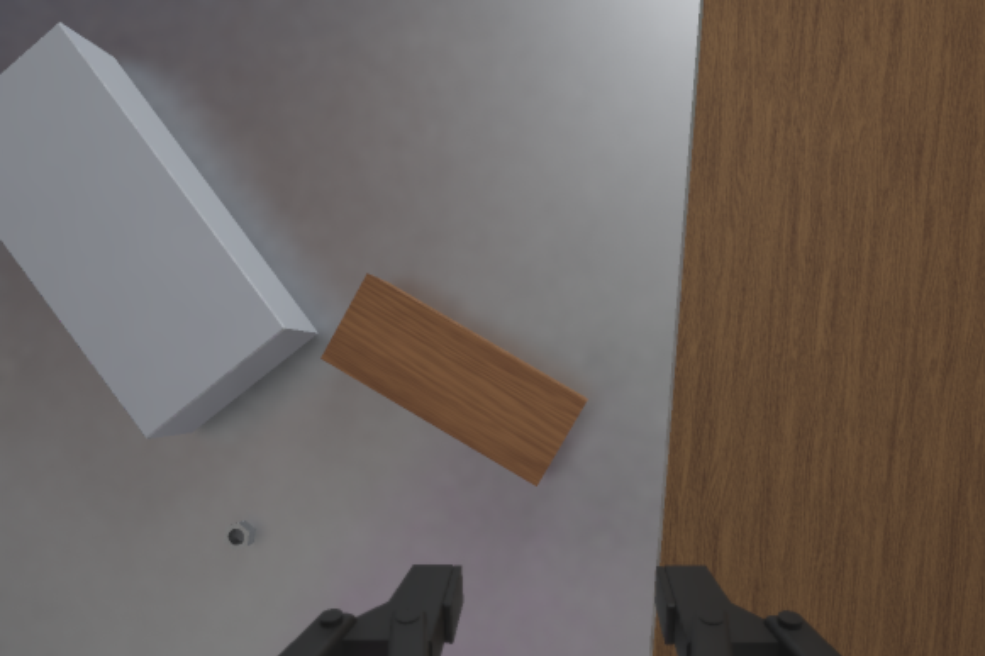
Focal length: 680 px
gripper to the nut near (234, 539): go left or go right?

The nut near (234, 539)? left.

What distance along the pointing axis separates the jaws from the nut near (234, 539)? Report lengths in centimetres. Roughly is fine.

About 18 centimetres, forward only.

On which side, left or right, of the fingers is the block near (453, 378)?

That's left.

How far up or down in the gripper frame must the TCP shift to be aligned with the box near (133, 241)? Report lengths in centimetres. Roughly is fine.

7 centimetres up in the wrist view.

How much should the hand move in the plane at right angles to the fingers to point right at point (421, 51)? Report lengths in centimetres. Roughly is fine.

About 7 centimetres to the left and 16 centimetres up.

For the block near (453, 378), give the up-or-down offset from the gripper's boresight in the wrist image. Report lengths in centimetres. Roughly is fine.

That's 1 centimetre up, gripper frame.

